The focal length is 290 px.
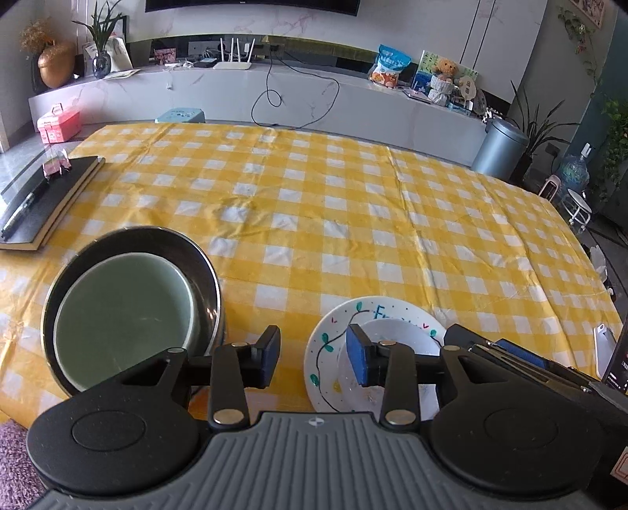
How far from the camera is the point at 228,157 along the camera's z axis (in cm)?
42.2

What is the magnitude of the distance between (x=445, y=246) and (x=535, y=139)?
1779mm

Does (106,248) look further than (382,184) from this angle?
No

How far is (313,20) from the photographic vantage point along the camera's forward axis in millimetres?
1174

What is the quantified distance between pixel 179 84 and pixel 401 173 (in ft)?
4.484

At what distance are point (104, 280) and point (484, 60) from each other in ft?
6.572

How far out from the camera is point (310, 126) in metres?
1.423

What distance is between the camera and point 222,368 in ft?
0.267

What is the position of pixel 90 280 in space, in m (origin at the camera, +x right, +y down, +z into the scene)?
(-0.142, 0.012, 0.146)

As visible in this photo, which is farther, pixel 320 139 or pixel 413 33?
pixel 413 33

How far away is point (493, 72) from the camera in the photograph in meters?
1.276

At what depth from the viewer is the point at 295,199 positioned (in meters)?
0.373

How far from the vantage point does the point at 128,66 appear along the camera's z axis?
1176 millimetres

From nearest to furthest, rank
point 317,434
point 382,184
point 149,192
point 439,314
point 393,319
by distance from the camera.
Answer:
point 317,434 → point 393,319 → point 439,314 → point 149,192 → point 382,184

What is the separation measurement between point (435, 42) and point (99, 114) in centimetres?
201.2

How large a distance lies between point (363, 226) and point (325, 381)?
0.688 ft

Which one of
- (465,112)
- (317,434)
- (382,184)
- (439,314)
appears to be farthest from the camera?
(465,112)

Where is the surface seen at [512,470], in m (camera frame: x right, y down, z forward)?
(0.038, 0.040, 0.035)

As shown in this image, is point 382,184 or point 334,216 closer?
point 334,216

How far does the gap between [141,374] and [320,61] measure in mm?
1756

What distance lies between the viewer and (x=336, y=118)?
1.387 meters

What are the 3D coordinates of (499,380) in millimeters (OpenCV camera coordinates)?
(57, 36, 72)

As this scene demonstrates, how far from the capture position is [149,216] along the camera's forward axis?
309mm
